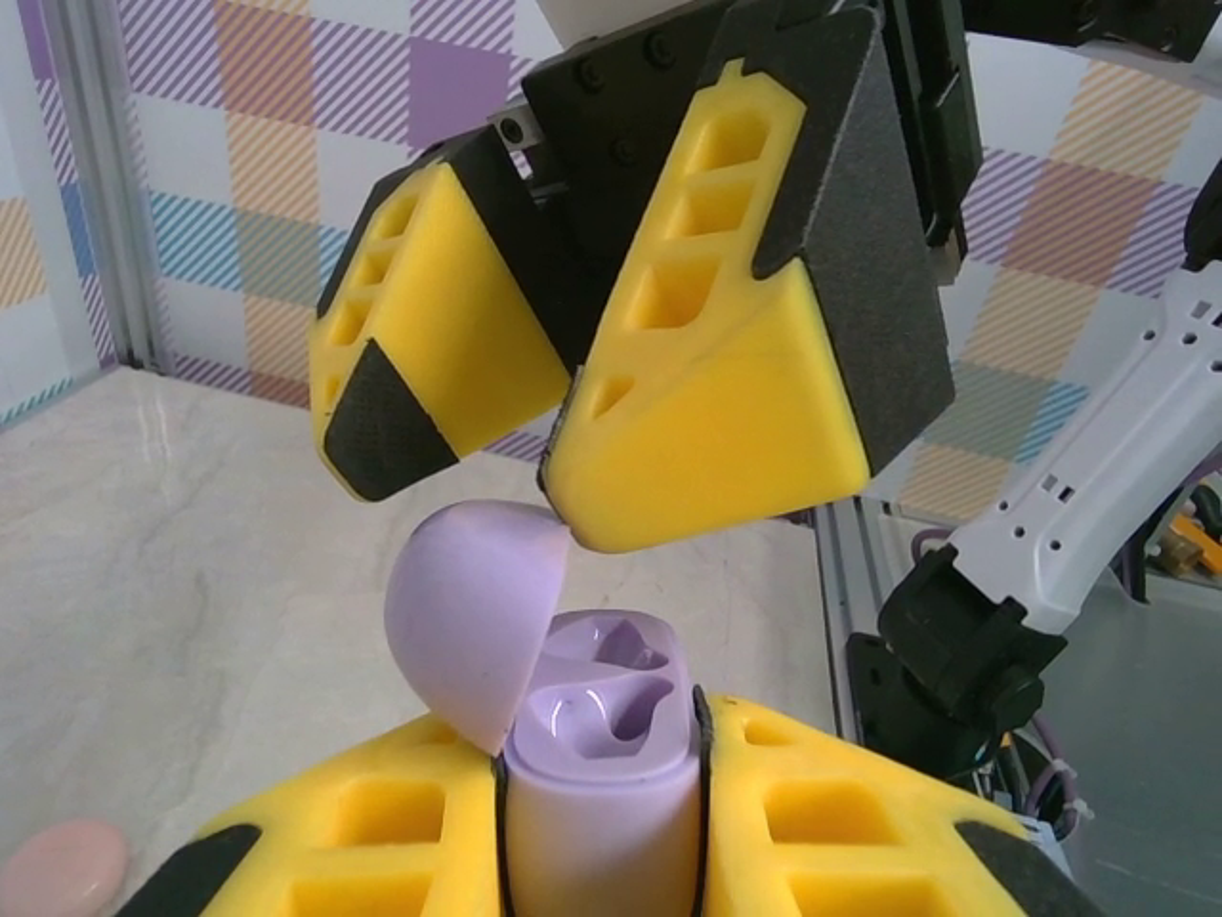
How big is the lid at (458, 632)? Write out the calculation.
True size ≈ 2.2 cm
Opposite edges: (432, 710), (504, 502)
Apparent size = √((504 - 432)² + (710 - 502)²) = 220 px
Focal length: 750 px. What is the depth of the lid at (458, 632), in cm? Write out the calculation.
Depth = focal length · true size / apparent size = 750 · 2.2 / 220 = 7.5 cm
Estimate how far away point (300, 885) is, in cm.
5.4
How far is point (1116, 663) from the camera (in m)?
0.608
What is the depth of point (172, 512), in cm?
58.3
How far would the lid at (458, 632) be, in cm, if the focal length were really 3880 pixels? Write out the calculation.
Depth = focal length · true size / apparent size = 3880 · 2.2 / 220 = 38.8 cm
